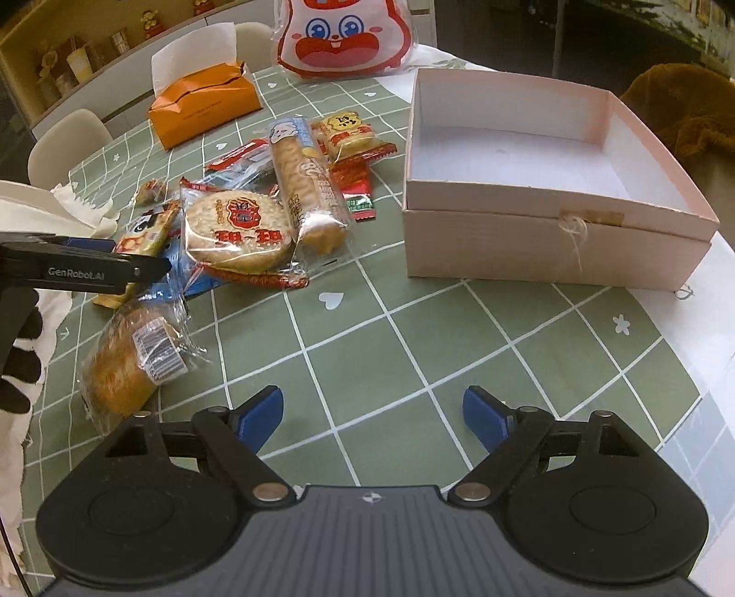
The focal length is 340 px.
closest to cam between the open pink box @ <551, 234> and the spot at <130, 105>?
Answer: the open pink box @ <551, 234>
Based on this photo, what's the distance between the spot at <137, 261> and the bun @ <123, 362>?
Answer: about 0.065 m
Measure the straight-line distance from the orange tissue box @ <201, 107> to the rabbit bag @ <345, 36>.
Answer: about 0.222 m
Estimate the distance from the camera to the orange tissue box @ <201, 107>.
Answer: about 0.362 m
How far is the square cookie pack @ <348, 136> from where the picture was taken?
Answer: about 0.252 m
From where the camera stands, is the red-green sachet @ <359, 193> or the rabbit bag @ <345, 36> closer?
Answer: the red-green sachet
